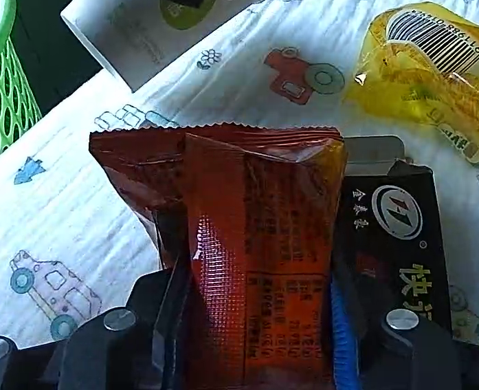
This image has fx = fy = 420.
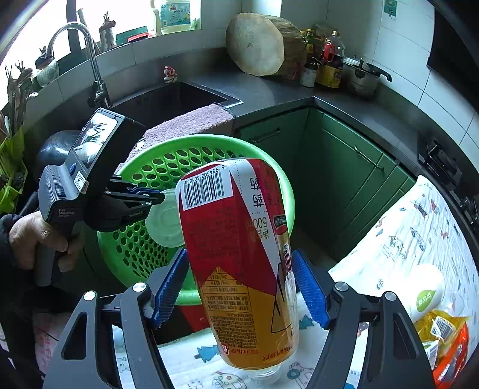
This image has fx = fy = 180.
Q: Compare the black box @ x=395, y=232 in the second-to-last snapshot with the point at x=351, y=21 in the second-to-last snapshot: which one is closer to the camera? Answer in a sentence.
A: The black box @ x=395, y=232 in the second-to-last snapshot is nearer.
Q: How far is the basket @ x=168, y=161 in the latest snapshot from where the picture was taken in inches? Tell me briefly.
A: Approximately 12.4 inches.
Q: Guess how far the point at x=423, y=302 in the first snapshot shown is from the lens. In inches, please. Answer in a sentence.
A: That's 5.3 inches.
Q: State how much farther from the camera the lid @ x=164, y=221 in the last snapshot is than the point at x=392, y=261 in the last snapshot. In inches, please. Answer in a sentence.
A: It's 3.6 inches deeper.
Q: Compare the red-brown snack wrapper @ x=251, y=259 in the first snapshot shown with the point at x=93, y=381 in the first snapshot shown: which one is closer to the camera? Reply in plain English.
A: The point at x=93, y=381 in the first snapshot shown, it seems.
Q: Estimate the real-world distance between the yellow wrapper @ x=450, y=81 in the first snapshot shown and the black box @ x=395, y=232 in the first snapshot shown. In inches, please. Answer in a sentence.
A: My estimate is 2.4 inches.
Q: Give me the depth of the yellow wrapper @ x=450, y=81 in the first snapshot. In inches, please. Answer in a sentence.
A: That's 5.6 inches.
